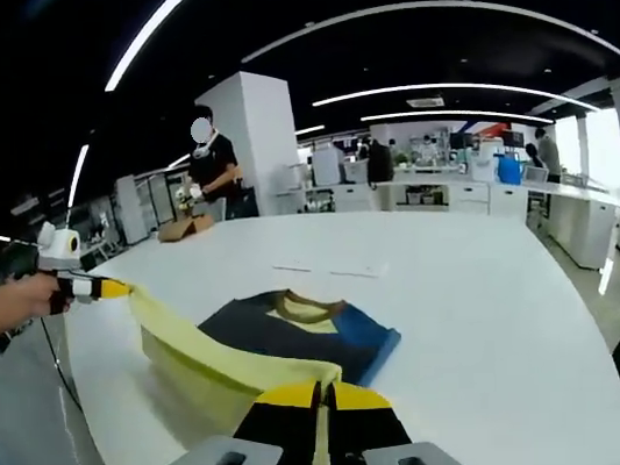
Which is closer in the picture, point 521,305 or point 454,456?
point 454,456

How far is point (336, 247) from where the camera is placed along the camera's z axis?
70.8 cm

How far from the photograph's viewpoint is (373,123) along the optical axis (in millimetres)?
6106

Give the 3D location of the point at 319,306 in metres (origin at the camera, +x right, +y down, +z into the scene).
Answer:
(0.016, 0.126, 0.409)

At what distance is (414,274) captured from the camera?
469 mm

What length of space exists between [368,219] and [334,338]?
72.0 cm

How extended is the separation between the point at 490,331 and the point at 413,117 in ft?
22.334

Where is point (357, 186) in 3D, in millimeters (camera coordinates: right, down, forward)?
(468, -463, 2395)

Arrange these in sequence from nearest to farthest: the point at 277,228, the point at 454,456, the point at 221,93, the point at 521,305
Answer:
the point at 454,456, the point at 521,305, the point at 277,228, the point at 221,93

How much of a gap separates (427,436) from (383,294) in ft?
0.925

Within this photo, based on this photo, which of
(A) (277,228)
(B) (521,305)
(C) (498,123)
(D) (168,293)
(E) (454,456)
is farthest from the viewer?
(C) (498,123)

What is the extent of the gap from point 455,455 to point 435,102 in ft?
21.829

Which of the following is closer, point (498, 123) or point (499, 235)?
point (499, 235)

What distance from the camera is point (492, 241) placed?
1.841 feet

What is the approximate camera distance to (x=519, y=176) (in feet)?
5.473

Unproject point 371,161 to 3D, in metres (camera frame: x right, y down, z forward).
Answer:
(0.594, -0.714, 2.302)

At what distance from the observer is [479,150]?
1.852 metres

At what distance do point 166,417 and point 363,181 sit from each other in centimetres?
247.3

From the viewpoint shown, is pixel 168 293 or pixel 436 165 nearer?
pixel 168 293

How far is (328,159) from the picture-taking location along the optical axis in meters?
2.525

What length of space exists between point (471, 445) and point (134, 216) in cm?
654.0

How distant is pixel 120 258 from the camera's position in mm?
1247

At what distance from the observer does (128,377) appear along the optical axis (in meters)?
0.273
